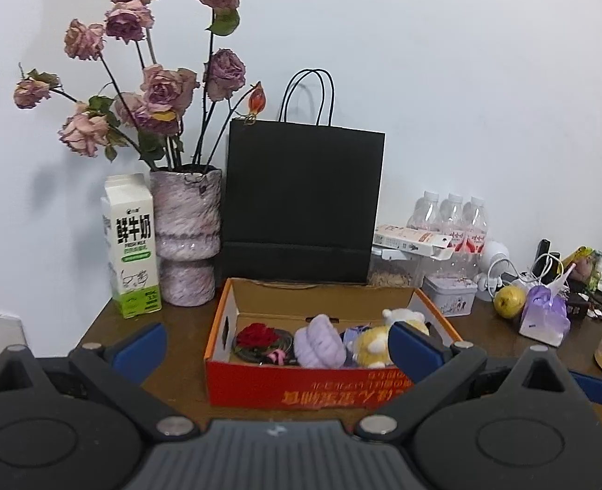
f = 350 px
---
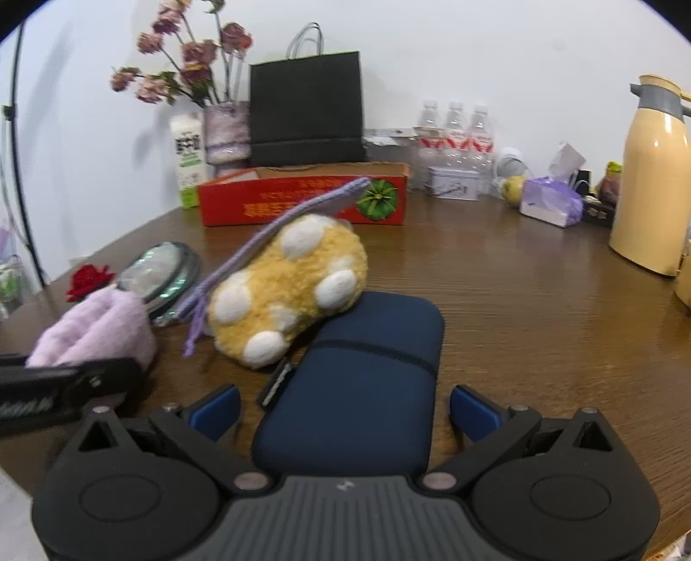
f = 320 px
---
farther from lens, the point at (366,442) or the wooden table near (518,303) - the wooden table near (518,303)
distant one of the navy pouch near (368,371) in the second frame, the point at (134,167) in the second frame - the point at (134,167) in the second frame
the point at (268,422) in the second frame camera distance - 11.4 centimeters
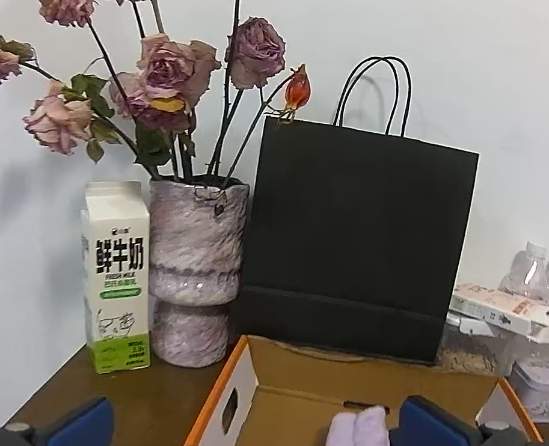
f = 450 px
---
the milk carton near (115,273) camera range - 50.1 centimeters
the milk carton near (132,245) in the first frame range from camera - 50.5 centimeters
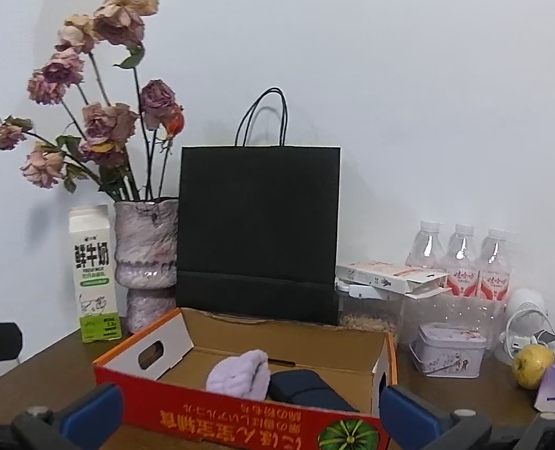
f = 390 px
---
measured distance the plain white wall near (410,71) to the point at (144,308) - 62.6 centimeters
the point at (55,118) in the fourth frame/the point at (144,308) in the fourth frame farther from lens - the point at (55,118) in the fourth frame
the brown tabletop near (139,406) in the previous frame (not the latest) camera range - 46.0 centimeters
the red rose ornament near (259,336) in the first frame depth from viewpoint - 47.7 centimeters
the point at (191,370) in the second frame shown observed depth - 18.6 centimeters
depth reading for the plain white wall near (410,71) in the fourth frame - 63.6 centimeters
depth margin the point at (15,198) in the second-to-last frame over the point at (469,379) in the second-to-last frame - 18.0 centimeters
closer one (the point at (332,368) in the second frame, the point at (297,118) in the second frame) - the point at (332,368) in the second frame
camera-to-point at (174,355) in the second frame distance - 20.1 centimeters
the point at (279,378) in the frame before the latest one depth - 52.4 centimeters
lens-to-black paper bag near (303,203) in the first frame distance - 56.7 centimeters
